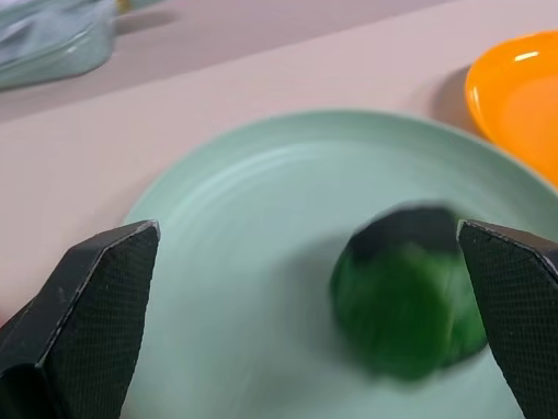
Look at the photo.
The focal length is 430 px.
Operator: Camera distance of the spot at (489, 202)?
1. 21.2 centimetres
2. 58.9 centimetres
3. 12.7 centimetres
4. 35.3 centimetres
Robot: 1
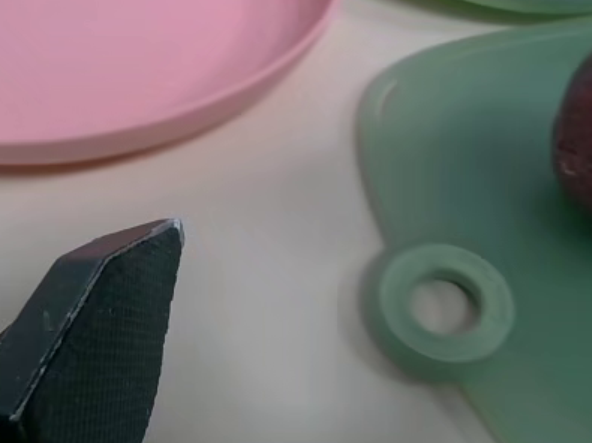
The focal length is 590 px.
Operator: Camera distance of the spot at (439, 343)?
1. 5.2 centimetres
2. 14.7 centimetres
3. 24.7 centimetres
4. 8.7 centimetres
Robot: 2
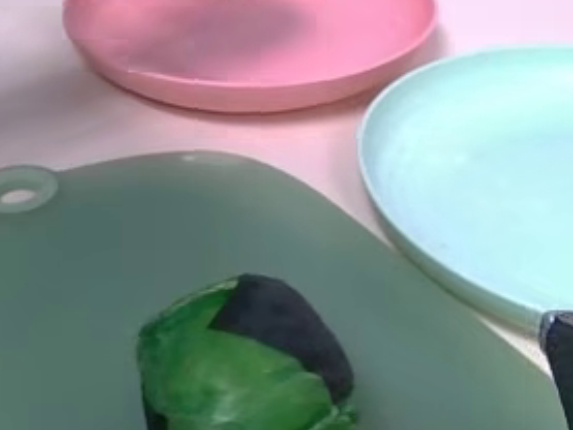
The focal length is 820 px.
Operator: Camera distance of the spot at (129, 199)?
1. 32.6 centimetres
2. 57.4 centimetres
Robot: 1
